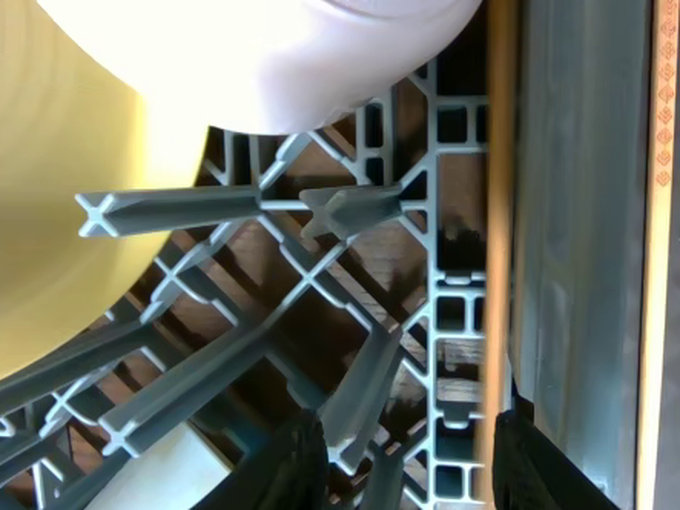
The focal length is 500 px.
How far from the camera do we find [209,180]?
19.8 cm

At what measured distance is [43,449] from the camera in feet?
0.764

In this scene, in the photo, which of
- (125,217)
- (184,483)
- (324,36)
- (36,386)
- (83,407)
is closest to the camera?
(324,36)

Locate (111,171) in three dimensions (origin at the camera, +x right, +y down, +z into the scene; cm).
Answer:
(-7.1, -2.6, 16.5)

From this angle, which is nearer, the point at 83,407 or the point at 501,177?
the point at 501,177

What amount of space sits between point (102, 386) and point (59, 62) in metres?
0.140

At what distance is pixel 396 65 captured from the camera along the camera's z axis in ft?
0.374

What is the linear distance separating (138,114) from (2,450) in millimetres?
159

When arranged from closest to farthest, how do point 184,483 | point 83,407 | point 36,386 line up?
point 184,483 < point 36,386 < point 83,407

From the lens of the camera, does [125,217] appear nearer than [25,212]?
Yes

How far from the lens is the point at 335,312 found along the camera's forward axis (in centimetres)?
20.1

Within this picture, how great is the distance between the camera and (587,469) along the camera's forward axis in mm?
92

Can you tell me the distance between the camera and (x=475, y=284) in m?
0.175

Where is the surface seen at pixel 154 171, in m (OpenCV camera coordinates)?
(-0.061, -0.028, 0.174)

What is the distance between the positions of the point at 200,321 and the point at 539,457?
174 millimetres

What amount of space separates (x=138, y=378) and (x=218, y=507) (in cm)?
18.8

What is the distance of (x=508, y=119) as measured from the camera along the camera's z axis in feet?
0.513

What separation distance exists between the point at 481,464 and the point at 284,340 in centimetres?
9.1

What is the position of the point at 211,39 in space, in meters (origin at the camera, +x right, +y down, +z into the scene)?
(-0.025, -0.042, 0.101)

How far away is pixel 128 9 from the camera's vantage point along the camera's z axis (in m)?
0.102

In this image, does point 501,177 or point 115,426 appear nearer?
point 115,426

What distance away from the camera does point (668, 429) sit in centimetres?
17.7

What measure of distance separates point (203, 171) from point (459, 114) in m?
0.098
